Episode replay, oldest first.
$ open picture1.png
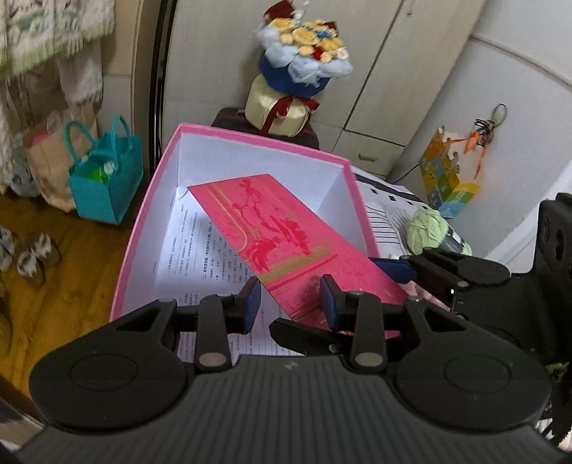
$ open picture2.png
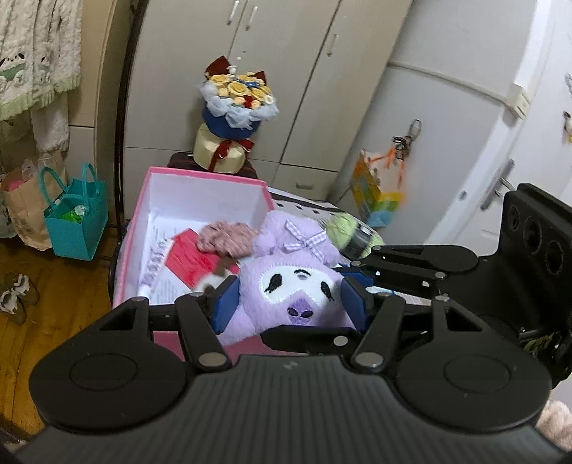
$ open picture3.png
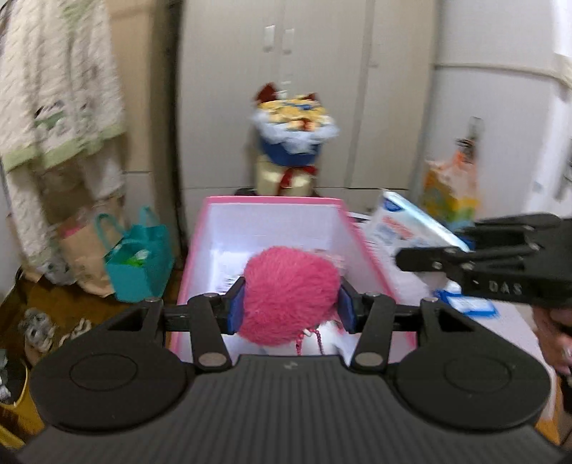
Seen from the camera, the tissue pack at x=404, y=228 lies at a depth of 18.6 centimeters.
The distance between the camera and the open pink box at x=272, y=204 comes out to 40.4 centimeters.
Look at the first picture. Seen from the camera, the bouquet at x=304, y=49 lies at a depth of 54.3 centimeters.
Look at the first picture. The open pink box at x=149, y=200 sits 20.4 centimeters from the camera.
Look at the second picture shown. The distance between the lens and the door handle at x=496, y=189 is 75.4 centimeters.
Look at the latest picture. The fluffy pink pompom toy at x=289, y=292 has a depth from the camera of 13.2 centimeters.
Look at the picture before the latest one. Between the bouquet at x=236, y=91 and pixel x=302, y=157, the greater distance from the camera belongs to pixel x=302, y=157.
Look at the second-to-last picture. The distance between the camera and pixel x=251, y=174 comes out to 102.8 centimeters.
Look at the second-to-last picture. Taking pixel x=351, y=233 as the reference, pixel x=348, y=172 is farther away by 80.1 centimeters.
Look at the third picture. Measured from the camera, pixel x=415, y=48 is 88.9 centimeters away.
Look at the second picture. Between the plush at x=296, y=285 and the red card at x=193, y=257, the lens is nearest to the plush.
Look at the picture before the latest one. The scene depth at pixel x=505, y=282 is 13.0 centimeters.
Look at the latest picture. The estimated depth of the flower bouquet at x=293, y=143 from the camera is 73.5 centimeters.
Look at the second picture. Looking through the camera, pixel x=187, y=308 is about 8.8 centimeters away.
